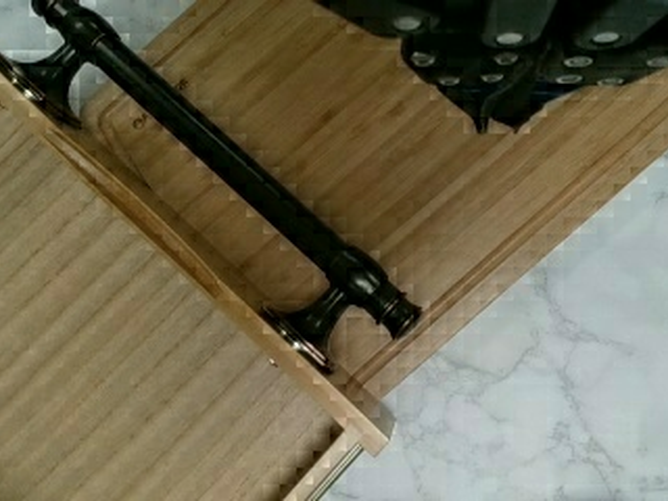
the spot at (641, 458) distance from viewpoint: 40.8 centimetres
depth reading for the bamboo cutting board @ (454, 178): 42.7 centimetres
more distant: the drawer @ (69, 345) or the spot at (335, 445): the drawer @ (69, 345)
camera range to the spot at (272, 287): 43.4 centimetres
